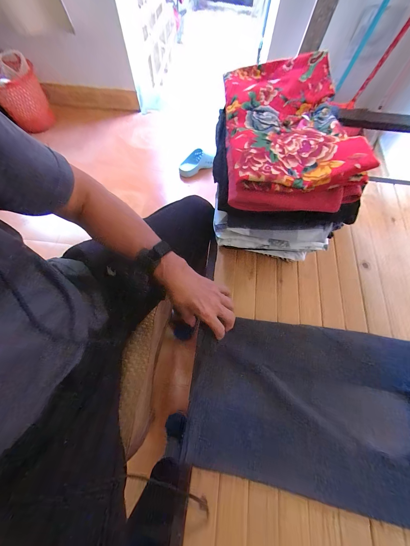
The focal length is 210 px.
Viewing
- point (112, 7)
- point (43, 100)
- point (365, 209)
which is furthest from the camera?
point (43, 100)

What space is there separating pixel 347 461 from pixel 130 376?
17.58 inches

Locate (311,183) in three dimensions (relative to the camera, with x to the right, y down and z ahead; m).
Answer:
(0.158, -0.133, 0.311)

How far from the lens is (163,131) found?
1266 millimetres

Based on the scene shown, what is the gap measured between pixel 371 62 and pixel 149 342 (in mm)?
1783

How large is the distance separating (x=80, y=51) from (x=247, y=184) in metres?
1.352

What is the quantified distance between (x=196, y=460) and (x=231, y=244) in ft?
1.339

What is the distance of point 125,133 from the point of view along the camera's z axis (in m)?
1.314

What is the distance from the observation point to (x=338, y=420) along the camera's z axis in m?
0.389

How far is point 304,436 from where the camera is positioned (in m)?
0.377

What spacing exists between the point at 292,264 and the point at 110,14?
4.456 ft

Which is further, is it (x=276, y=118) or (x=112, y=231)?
(x=276, y=118)

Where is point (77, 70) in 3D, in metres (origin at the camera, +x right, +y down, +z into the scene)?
(-0.664, -1.057, 1.098)

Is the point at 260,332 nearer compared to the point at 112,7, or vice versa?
the point at 260,332

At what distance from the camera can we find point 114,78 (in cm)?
113.2

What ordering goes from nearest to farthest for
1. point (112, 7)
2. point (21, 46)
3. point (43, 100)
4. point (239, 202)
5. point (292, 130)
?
point (239, 202)
point (292, 130)
point (112, 7)
point (21, 46)
point (43, 100)

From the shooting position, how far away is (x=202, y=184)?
1.112 metres

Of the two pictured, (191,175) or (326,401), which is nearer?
(326,401)

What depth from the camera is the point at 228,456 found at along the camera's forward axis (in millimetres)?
369

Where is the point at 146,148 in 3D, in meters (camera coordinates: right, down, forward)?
(-0.342, -0.726, 1.227)

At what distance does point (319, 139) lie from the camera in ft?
1.118

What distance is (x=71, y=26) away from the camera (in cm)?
94.8

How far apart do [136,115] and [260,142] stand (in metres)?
1.424
